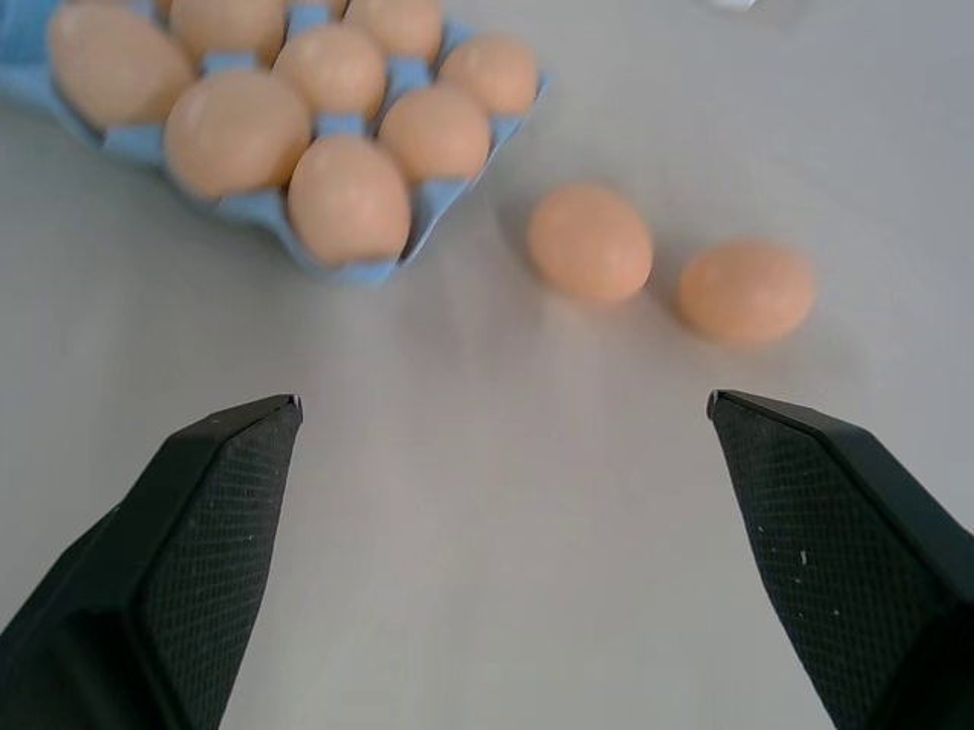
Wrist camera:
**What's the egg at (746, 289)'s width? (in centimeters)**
4.3 cm

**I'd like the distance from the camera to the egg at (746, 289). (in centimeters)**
19.1 cm

